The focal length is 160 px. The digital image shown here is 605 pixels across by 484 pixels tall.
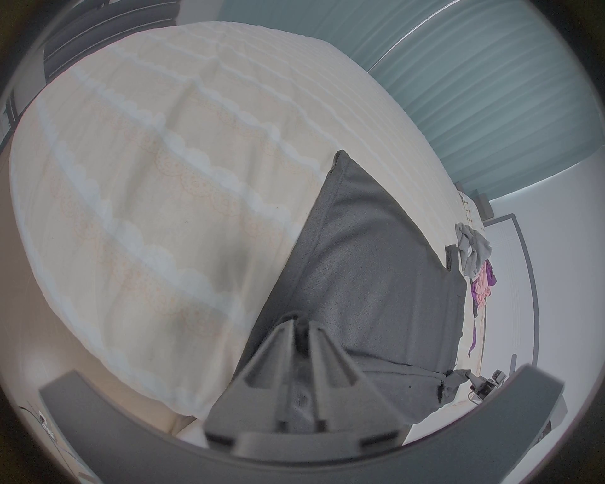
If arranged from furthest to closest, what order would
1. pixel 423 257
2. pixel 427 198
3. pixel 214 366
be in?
pixel 427 198 → pixel 423 257 → pixel 214 366

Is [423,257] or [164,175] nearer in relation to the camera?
[164,175]

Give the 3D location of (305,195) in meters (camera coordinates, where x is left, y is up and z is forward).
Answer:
(-0.003, 0.045, 0.153)

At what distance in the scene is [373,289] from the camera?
0.168 meters

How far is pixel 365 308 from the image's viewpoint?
15.5 centimetres

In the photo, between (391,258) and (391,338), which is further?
(391,258)

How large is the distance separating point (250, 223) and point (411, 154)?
21.30 inches

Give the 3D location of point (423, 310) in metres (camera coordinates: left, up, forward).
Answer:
(-0.203, -0.114, 0.223)

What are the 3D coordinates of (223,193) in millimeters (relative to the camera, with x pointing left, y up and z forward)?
(59, 37, 115)

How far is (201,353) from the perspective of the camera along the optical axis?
83 mm

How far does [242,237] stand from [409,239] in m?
0.246

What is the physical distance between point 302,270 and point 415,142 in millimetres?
780

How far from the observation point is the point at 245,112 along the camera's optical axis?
142 millimetres

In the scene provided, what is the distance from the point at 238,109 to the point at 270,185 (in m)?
0.101

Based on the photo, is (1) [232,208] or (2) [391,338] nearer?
(1) [232,208]

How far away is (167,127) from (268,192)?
11.1 cm

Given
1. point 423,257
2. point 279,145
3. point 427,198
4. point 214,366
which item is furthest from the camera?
point 427,198

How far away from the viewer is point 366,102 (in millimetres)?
362

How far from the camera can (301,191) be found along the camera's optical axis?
15.3 centimetres

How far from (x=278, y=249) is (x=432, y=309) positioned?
1.021 ft

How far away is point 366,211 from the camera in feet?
0.621

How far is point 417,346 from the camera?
0.639 ft

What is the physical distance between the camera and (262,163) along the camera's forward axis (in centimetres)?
13.8
